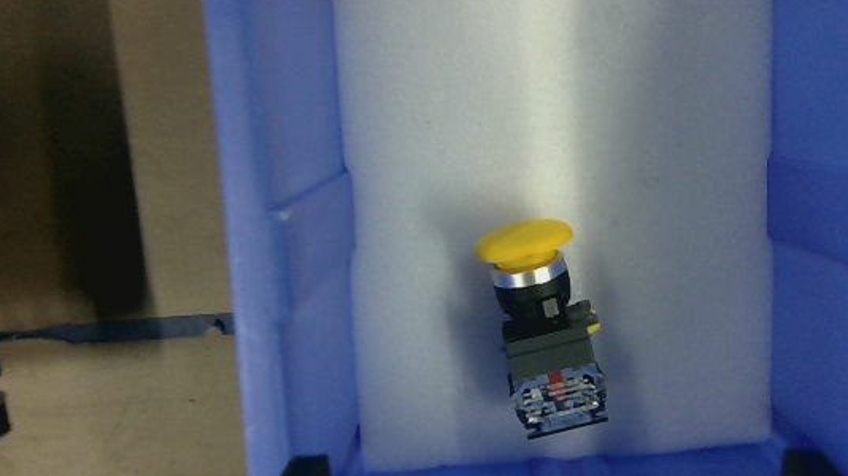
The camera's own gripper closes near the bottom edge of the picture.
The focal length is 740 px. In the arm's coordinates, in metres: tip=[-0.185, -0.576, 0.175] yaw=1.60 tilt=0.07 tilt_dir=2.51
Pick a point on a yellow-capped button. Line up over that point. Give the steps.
Yellow-capped button: at (542, 324)
Spot straight below the gripper: (516, 343)
Error right in the image ≈ 0.010 m
Error up in the image ≈ 0.006 m
Image right, in the arm's axes = (cos(yaw), sin(yaw)) = (cos(1.60), sin(1.60)) = (-0.029, 1.000)
Image up, in the arm's axes = (-sin(yaw), cos(yaw)) = (-1.000, -0.029)
Move = error right × image right + error up × image up = 0.010 × (-0.029, 1.000) + 0.006 × (-1.000, -0.029) = (-0.006, 0.010) m
Target = tip + move = (-0.185, -0.576) + (-0.006, 0.010) = (-0.191, -0.566) m
Distance to move = √((-0.006)² + 0.010²) = 0.012 m
Lined up to begin with (within 0.02 m)? 0.012 < 0.02, so yes
